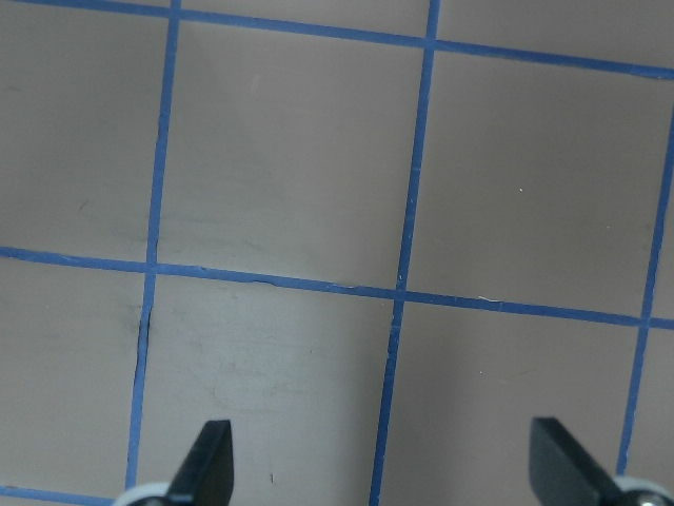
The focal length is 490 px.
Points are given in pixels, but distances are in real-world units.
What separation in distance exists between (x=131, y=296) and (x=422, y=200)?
296 mm

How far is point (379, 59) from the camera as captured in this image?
0.459 m

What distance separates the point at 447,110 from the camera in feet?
1.517

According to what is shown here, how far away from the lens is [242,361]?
1.556 feet

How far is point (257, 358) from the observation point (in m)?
0.474

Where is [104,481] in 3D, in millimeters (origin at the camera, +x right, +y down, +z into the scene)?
(-234, 226, 479)

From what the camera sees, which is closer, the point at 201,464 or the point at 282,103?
the point at 201,464

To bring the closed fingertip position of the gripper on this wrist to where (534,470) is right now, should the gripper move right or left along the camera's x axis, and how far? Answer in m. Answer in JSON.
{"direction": "right", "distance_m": 0.045}

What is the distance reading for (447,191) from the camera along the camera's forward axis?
1.531ft

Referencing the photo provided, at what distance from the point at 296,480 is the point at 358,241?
0.243 meters

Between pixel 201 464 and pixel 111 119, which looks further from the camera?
pixel 111 119

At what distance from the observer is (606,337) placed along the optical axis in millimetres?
476

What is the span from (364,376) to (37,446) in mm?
329

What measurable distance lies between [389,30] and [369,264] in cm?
22.1

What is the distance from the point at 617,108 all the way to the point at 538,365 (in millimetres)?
258

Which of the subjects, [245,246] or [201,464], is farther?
[245,246]

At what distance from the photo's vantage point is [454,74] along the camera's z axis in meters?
0.460

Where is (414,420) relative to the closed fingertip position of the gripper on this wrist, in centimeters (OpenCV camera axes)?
(6.0, 10.6, 31.8)

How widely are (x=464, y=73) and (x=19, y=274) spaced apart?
46.7 centimetres

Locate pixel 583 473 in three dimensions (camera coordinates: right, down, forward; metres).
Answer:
(0.057, 0.052, 0.114)

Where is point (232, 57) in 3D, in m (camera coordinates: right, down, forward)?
(-0.103, -0.183, 0.458)

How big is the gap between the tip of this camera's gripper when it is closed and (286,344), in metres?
0.321

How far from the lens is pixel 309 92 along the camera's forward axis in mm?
460

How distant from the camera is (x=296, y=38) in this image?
457mm

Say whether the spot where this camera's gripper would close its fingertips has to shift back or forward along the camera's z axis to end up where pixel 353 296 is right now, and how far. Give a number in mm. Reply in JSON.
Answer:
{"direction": "forward", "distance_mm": 311}
